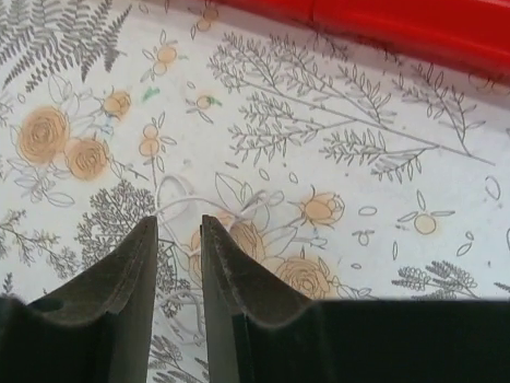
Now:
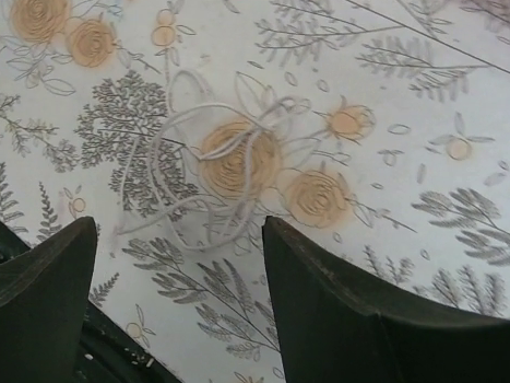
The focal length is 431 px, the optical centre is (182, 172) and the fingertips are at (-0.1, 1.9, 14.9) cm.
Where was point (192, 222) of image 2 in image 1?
[187, 316]
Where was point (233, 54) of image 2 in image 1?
[211, 157]
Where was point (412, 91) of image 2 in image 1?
[373, 175]
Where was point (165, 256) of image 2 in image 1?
[164, 354]
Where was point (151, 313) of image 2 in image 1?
out of view
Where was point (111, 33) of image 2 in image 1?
[104, 148]
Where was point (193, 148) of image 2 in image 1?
[183, 245]
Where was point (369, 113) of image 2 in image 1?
[338, 198]
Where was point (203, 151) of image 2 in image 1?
[192, 247]
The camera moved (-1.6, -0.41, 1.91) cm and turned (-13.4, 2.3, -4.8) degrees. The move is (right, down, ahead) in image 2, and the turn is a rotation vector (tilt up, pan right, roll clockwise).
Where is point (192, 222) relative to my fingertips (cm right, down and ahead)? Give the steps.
Match in image 1: (187, 316)
Lens distortion: small
Corrected for the turn = (187, 316) rotated by (13.4, -2.3, 4.8) degrees = (162, 210)
Parallax in x = 162 − 192 = -30 px
Pixels from centre = 162 − 182 = -20 px
Depth = (focal length × move right − pixels from centre × move ahead) / parallax = (431 × (-1.6) − (-20) × 1.91) / (-30) = (-689.6 − (-38.2)) / (-30) = -651.4 / (-30) = 21.7 cm
Right of the camera = (x − centre x) × depth / focal length = (192 − 182) × 21.7 / 431 = 0.5 cm
Down from the camera = (y − centre y) × depth / focal length = (222 − 172) × 21.7 / 431 = 2.5 cm
Offset = (right, down, depth) − fingertips = (0.5, 2.5, 21.7) − (-0.1, 1.9, 14.9) = (0.6, 0.6, 6.8) cm
Would the fingertips close on that exact spot? no
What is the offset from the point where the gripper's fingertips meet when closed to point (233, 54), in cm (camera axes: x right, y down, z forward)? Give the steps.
Match in image 1: (211, 157)
Lens distortion: small
Corrected for the turn = (211, 157) rotated by (13.4, -2.3, 4.8) degrees = (200, 55)
Parallax in x = 200 − 233 = -33 px
Pixels from centre = 200 − 182 = 18 px
Depth = (focal length × move right − pixels from centre × move ahead) / parallax = (431 × (-1.6) − 18 × 1.91) / (-33) = (-689.6 − 34.38) / (-33) = -723.98 / (-33) = 21.9 cm
Right of the camera = (x − centre x) × depth / focal length = (233 − 182) × 21.9 / 431 = 2.6 cm
Down from the camera = (y − centre y) × depth / focal length = (54 − 172) × 21.9 / 431 = -6.0 cm
Offset = (right, down, depth) − fingertips = (2.6, -6.0, 21.9) − (-0.1, 1.9, 14.9) = (2.7, -7.9, 7.0) cm
Would the fingertips close on that exact spot? no
